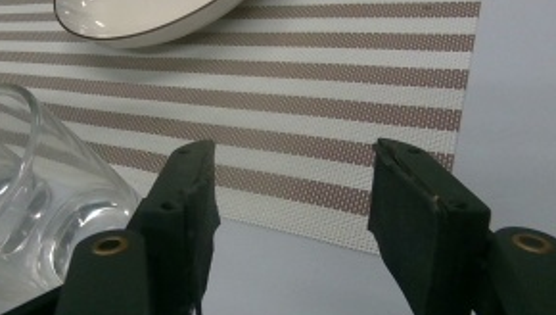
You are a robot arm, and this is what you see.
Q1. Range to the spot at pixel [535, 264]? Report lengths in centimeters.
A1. about 6.4 cm

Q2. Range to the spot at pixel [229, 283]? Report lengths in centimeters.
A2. about 17.7 cm

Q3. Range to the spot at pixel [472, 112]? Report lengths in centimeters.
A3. about 18.4 cm

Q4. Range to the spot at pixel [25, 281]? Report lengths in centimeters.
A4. about 17.9 cm

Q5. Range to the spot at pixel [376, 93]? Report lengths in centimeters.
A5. about 20.3 cm

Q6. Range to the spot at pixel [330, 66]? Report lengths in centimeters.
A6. about 22.0 cm

